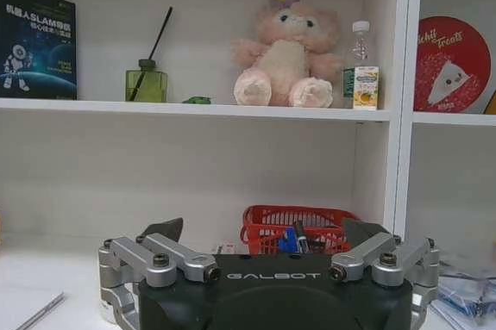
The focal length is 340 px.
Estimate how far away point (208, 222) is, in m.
0.862
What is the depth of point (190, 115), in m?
0.607
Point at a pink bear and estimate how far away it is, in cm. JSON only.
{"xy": [291, 71], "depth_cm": 70.0}
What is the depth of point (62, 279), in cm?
65.5
